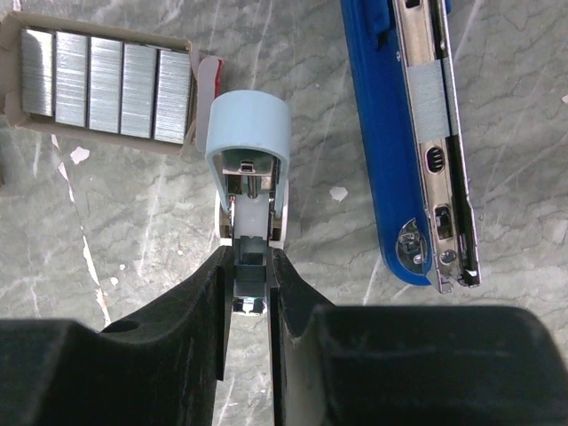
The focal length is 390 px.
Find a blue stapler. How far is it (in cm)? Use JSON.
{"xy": [395, 28], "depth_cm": 12.4}
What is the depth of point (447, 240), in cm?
14.0
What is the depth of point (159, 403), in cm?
5.7
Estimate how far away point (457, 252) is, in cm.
14.0
